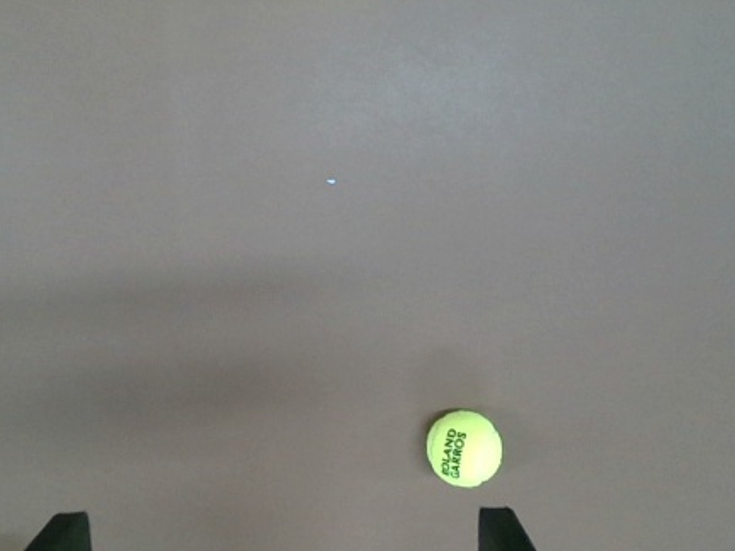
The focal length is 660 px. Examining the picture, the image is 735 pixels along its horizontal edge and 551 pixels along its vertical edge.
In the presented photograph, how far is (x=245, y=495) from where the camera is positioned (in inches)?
25.46

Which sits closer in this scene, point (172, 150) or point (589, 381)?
point (172, 150)

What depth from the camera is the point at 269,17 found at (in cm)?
57.4

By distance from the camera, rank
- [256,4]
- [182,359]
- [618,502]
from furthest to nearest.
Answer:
[618,502]
[182,359]
[256,4]

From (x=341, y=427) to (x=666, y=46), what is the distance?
0.46 m

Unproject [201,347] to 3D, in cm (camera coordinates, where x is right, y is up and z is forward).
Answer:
(-15.8, -6.9, 61.9)

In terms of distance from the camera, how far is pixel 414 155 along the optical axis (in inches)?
23.72

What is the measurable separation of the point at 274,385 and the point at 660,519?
41.4cm

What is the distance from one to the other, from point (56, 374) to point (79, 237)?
0.14 m

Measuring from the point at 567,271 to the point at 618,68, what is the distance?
187 millimetres

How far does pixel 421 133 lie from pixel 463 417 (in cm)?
26.1

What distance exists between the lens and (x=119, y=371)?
0.62m

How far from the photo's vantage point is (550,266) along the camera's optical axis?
2.059ft

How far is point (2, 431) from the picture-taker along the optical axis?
0.62 meters

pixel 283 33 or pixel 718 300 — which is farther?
pixel 718 300

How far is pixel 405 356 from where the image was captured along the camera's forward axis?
2.077ft

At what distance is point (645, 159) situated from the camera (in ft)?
2.02

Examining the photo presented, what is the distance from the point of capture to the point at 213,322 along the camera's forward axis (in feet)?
2.02

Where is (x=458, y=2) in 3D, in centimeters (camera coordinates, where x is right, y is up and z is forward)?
(7.9, 24.0, 58.3)

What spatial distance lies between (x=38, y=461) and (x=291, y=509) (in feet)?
0.84

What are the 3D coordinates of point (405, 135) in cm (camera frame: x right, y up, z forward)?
(3.4, 12.7, 59.9)

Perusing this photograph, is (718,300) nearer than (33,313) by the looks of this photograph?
No

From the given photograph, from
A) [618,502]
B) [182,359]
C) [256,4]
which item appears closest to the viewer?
[256,4]
